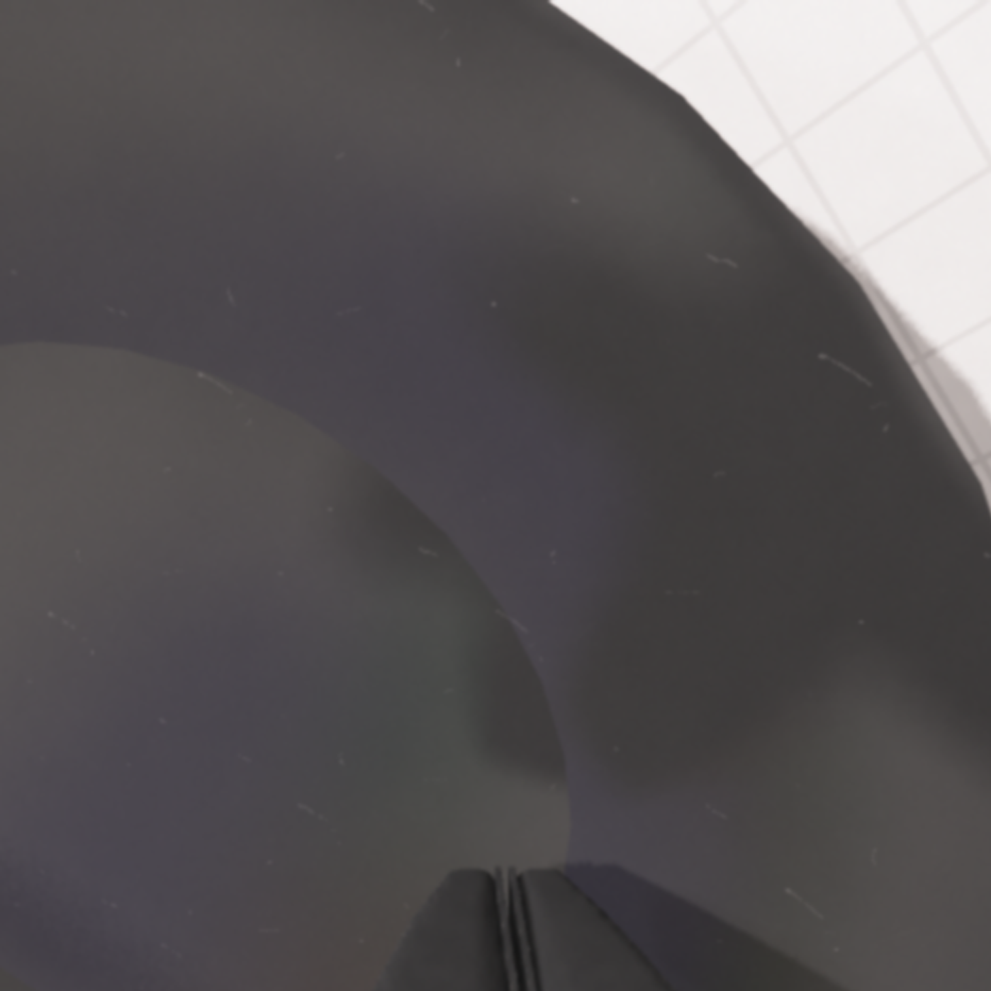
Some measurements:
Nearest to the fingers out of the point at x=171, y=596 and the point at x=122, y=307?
The point at x=171, y=596.
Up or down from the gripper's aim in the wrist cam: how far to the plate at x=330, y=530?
About 0.049 meters up.
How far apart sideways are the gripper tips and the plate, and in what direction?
0.024 meters to the left or so.
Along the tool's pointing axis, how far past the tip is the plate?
Something like 0.010 meters.
